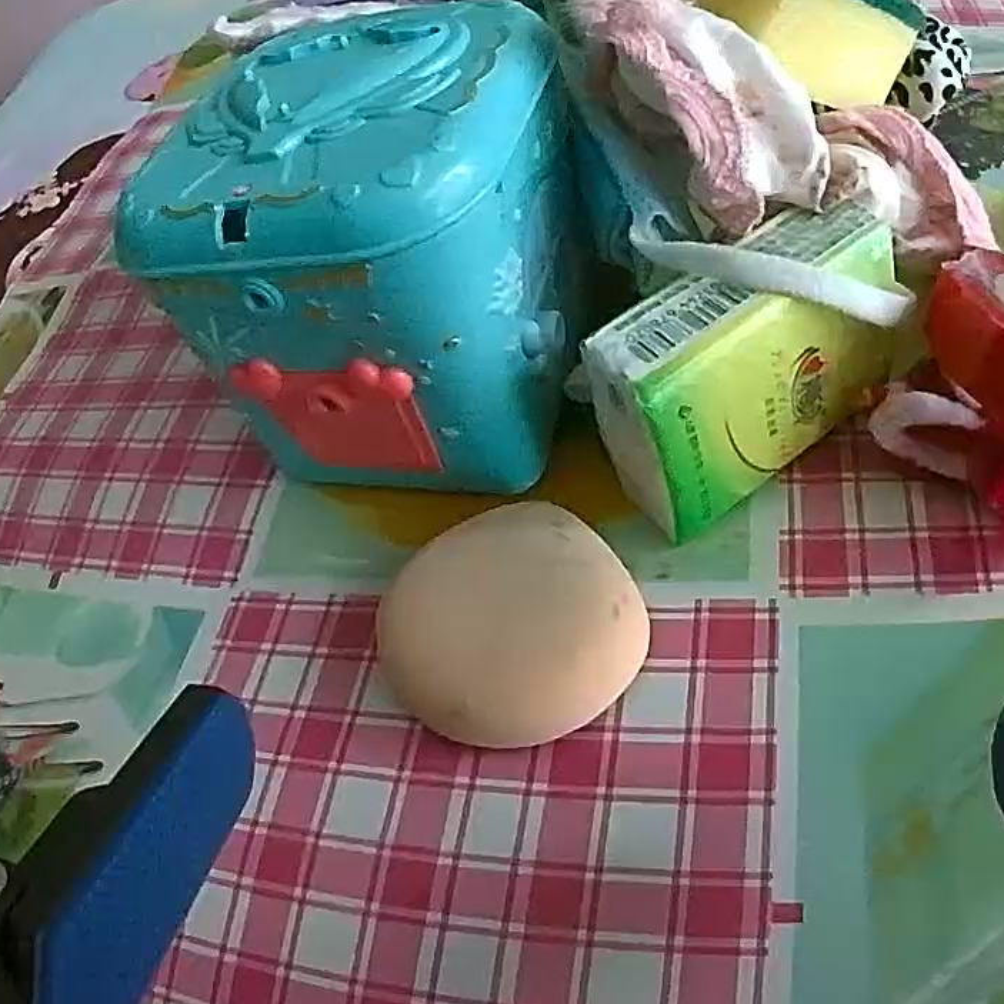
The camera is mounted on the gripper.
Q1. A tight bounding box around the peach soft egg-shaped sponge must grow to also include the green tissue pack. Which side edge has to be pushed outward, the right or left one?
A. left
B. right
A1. B

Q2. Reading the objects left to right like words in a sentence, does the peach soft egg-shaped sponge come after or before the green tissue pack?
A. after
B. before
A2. B

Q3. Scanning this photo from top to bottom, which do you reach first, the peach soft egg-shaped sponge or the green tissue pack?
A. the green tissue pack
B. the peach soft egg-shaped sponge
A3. A

